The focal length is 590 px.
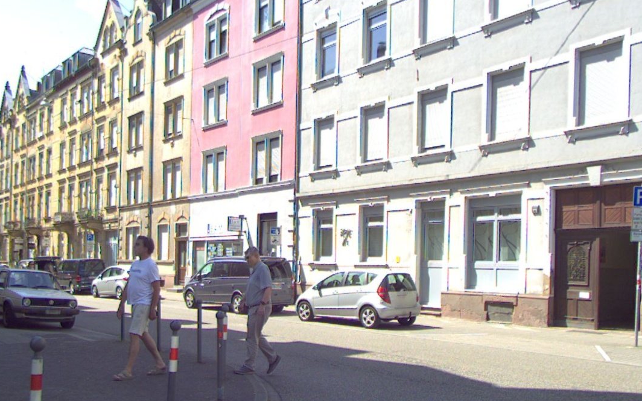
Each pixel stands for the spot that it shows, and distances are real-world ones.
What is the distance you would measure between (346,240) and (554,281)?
7945 millimetres

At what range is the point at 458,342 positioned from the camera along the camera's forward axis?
1237 cm

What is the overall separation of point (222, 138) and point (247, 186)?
360cm

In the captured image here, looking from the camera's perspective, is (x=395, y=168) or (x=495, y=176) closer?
(x=495, y=176)

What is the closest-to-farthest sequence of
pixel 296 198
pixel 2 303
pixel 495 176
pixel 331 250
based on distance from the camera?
1. pixel 2 303
2. pixel 495 176
3. pixel 331 250
4. pixel 296 198

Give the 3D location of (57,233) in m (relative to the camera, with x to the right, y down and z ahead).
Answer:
(-21.92, 2.55, 47.42)

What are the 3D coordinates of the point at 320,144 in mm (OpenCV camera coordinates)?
(-100, -2178, 24773)

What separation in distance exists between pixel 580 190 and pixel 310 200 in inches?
419

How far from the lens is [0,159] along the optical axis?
60863mm

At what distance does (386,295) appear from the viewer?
52.8 ft

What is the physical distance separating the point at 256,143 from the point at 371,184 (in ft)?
25.1

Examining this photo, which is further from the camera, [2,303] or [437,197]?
[437,197]

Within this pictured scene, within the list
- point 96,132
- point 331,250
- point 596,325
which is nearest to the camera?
point 596,325

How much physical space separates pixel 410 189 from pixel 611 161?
6.36m

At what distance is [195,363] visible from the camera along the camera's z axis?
27.7ft

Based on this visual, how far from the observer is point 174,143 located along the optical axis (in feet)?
110

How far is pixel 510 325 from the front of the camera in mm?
16099

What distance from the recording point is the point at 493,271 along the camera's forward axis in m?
18.8

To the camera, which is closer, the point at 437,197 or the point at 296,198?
the point at 437,197

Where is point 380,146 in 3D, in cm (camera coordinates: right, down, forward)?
(210, -186, 2223)

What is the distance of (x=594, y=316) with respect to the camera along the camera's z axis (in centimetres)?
1945

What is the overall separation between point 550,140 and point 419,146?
15.2ft

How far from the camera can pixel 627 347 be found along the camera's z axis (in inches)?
487
